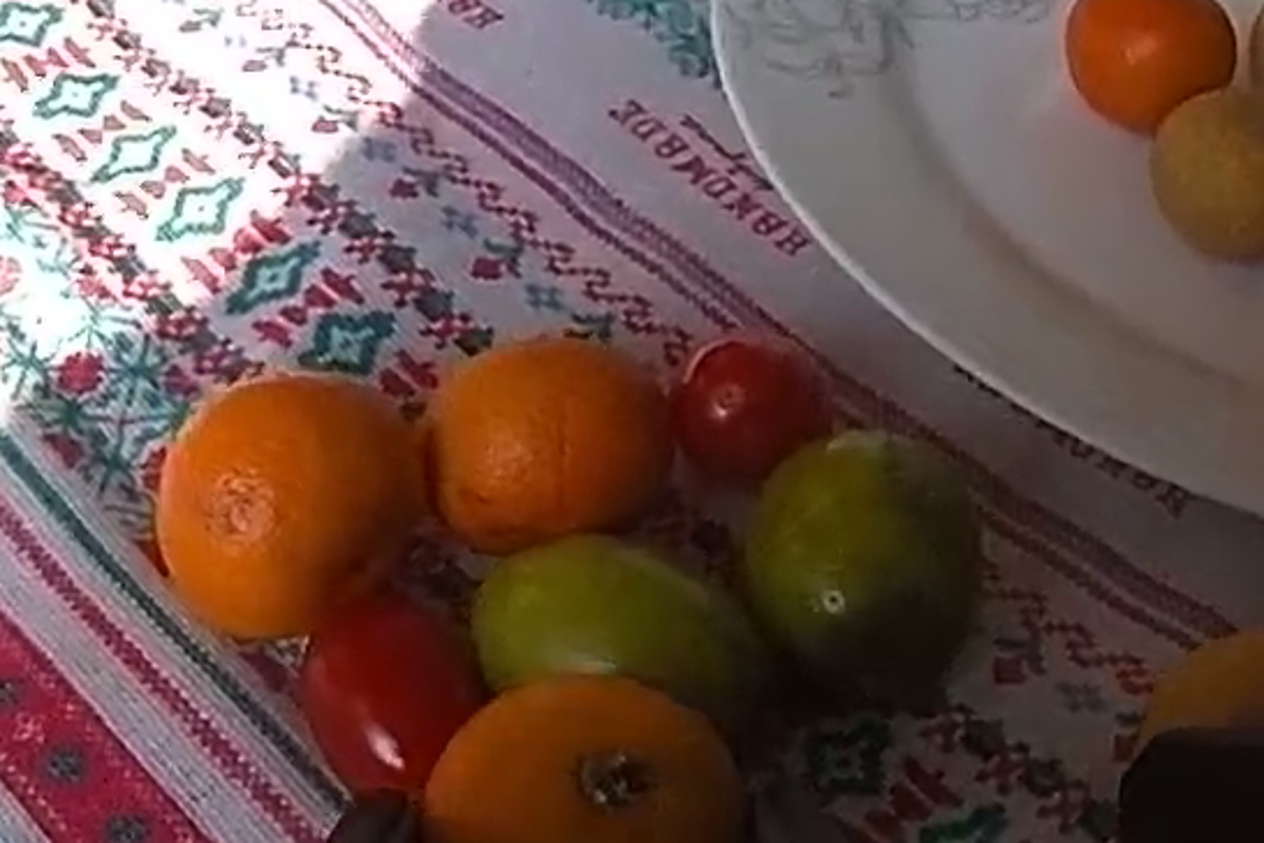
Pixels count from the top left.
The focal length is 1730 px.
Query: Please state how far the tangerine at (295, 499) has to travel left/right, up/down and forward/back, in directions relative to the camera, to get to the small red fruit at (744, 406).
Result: right: 5.1cm, up: 1.0cm and forward: 2.0cm
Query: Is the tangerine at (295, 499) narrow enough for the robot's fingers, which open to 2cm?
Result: no
